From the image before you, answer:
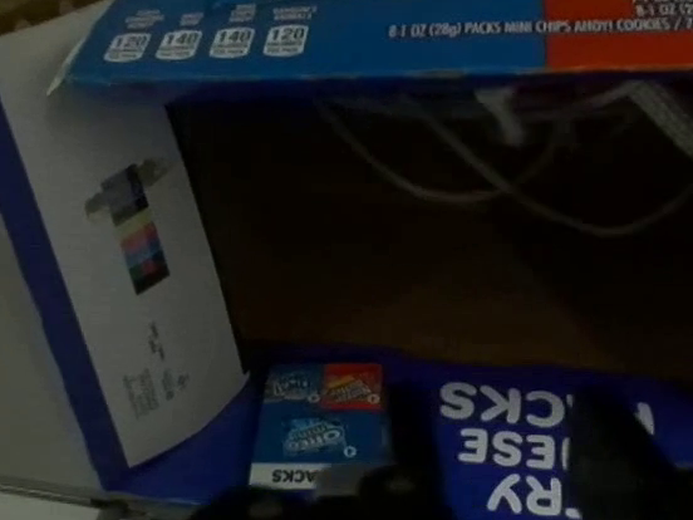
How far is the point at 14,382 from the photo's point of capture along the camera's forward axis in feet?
1.217

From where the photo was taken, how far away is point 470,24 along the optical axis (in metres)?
0.229

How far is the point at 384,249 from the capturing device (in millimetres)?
438

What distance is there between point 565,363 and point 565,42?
7.21 inches

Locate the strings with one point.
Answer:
[682,124]

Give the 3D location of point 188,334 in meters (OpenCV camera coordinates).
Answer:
(-0.055, 0.026, 0.318)

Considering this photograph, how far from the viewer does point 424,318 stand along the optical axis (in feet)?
1.299

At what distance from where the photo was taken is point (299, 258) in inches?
16.97

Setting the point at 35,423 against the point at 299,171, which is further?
the point at 299,171

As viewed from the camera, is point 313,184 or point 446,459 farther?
point 313,184

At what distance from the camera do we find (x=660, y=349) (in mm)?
376

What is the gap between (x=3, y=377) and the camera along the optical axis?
37.3cm

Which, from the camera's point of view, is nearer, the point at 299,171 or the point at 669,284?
the point at 669,284

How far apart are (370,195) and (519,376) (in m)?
0.152

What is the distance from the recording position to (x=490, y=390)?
0.350 metres

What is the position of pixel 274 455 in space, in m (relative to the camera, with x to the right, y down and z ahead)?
(-0.025, 0.069, 0.320)

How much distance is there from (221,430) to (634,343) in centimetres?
17.3

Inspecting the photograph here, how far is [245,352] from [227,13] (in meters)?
0.161
